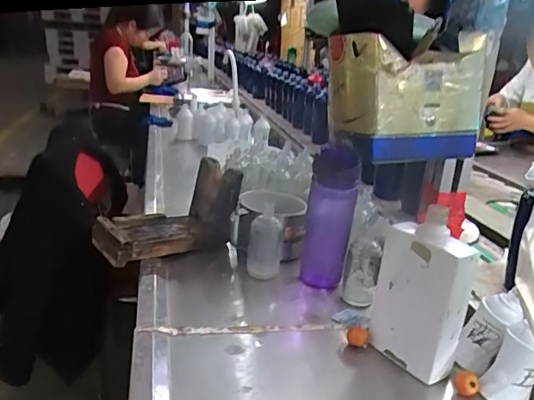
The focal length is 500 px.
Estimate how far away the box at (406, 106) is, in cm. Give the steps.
Edges: (328, 98), (481, 98)
Actual size ≈ 18.4 cm
Size in pixels = 481 - 328 = 153 px
Depth = focal length · actual size / size in pixels = 500 · 18.4 / 153 = 60.1 cm
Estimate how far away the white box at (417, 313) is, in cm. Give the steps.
Edges: (447, 230), (411, 374)
Actual size ≈ 18.5 cm
Size in pixels = √((447 - 411)² + (374 - 230)²) = 148 px
Depth = focal length · actual size / size in pixels = 500 · 18.5 / 148 = 62.5 cm
